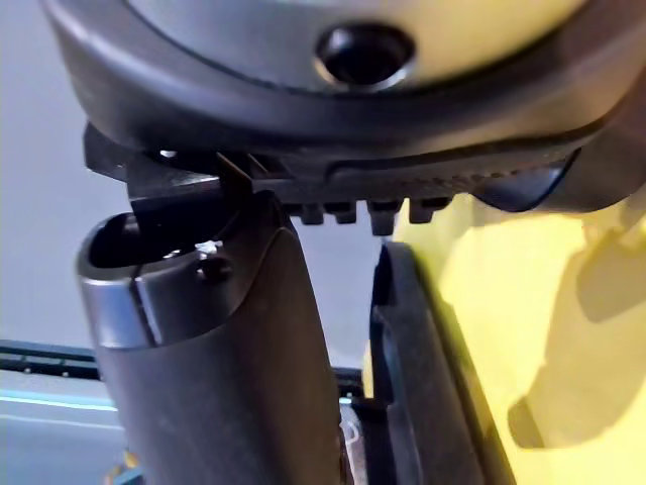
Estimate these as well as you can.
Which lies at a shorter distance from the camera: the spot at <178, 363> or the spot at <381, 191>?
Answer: the spot at <178, 363>
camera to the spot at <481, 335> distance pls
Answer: 0.184 meters
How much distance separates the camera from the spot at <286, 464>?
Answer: 0.067 meters
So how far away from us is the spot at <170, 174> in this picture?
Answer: 0.063 meters
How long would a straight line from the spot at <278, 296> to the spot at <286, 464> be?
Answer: 0.037 meters
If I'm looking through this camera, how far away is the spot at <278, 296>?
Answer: 0.065 meters
